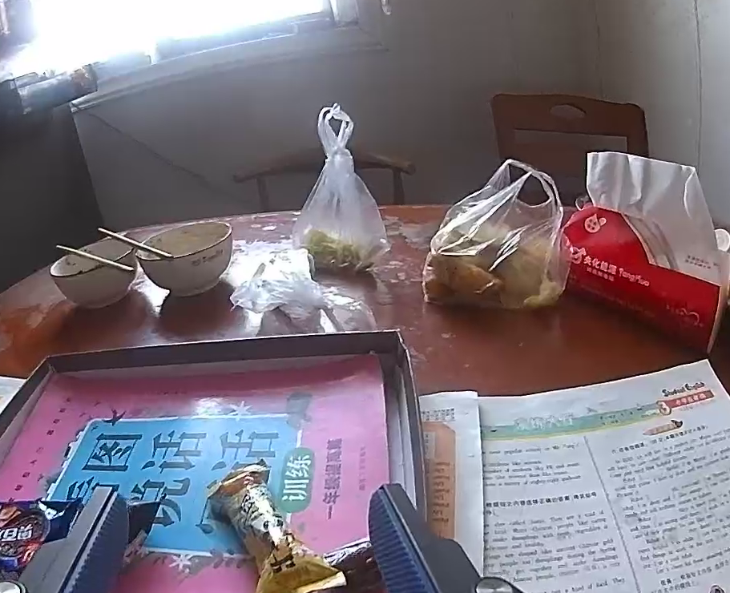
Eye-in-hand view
(1) What depth would a depth sensor at the camera report for the spot at [530, 202]? Measure in mm. Digits only.
Solution: 458
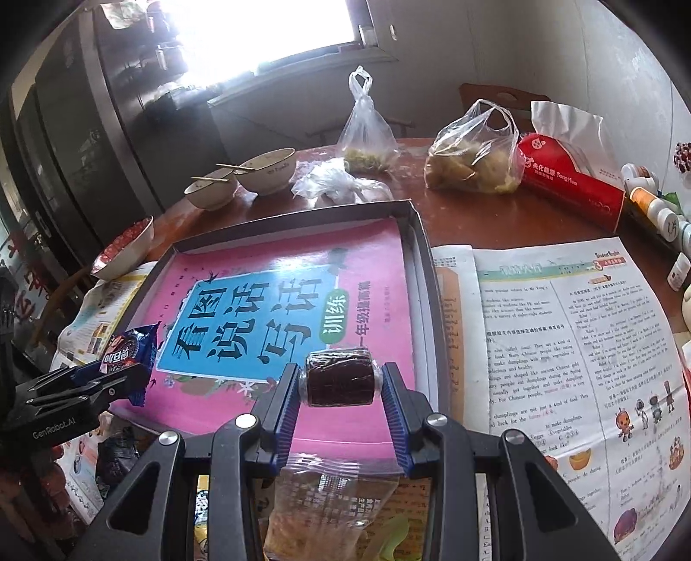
(2) What depth would a depth sensor at the camera report for the spot at [496, 192]? Measure in mm. Digits only.
Solution: 291
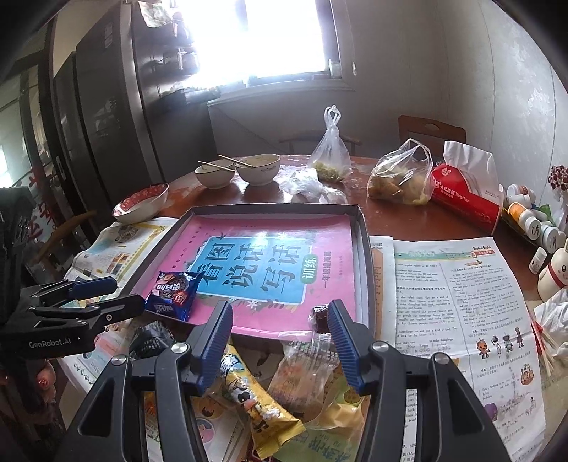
(3) What depth would a depth sensor at the camera report for the spot at [252, 243]? Measure in mm. Digits only.
Solution: 326
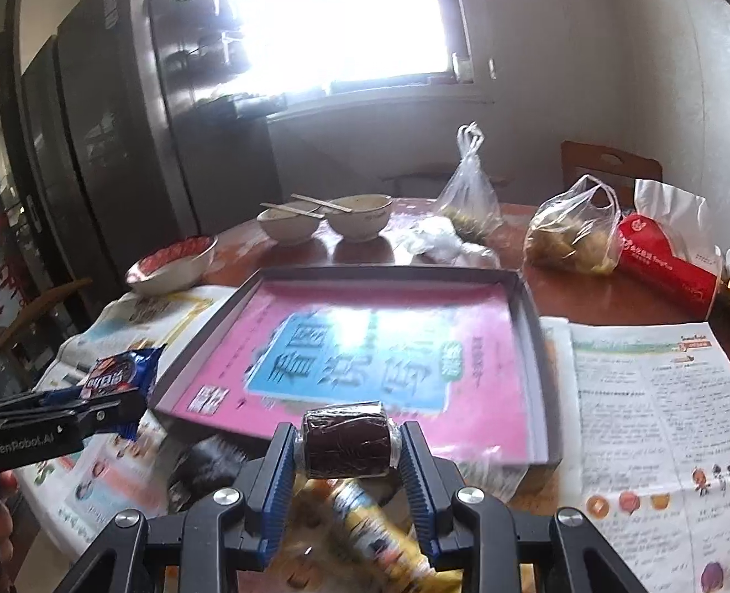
(4) What depth would a depth sensor at the camera report for the spot at [406, 272]? Measure in mm. Digits only.
Solution: 368
